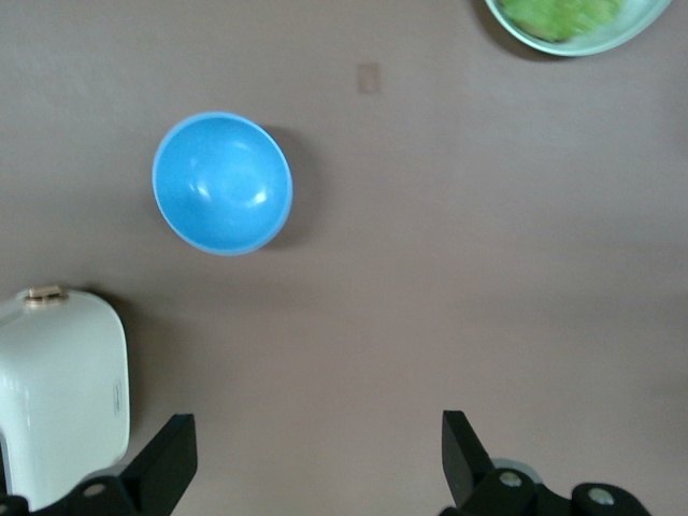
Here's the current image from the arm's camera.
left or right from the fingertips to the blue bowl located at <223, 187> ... left
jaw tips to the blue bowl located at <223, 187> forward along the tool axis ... 11 inches
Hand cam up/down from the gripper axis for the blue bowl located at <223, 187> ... up
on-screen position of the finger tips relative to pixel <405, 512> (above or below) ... above
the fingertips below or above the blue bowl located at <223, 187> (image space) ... below
